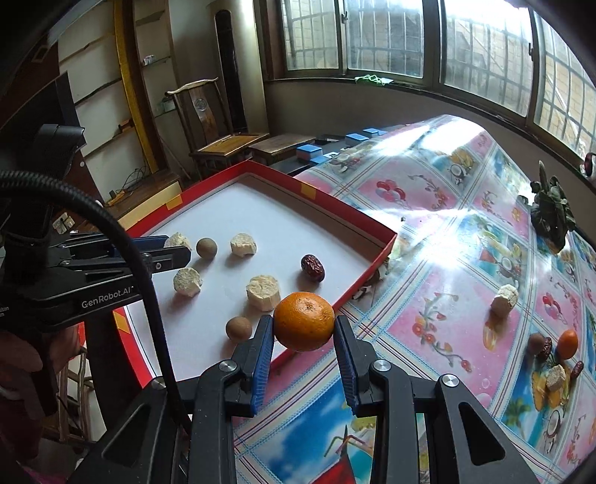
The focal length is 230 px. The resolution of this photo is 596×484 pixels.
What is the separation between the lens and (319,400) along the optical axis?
150 millimetres

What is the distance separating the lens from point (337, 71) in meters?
1.20

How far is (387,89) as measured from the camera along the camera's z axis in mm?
984

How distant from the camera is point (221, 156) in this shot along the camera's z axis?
47.89 inches

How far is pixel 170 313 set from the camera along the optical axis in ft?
0.65

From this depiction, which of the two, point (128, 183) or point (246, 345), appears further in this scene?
point (128, 183)

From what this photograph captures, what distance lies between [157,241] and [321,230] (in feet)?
0.57

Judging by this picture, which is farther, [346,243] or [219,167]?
[219,167]

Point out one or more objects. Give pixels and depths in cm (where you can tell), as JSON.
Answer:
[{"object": "desk", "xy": [440, 231], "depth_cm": 26.1}, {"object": "plant", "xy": [551, 216]}]

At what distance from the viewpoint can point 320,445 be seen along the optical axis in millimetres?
126

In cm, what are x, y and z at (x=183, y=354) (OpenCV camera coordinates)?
(-10.2, 7.9, 17.2)

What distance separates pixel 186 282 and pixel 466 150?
1.740 ft

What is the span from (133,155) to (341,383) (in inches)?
82.78

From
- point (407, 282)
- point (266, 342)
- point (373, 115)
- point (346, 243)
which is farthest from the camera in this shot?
point (373, 115)

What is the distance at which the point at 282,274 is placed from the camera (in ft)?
0.73

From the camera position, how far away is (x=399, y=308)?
197 mm

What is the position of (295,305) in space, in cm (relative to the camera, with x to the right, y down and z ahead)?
(-0.2, 2.1, 11.8)

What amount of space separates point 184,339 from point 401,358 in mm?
188
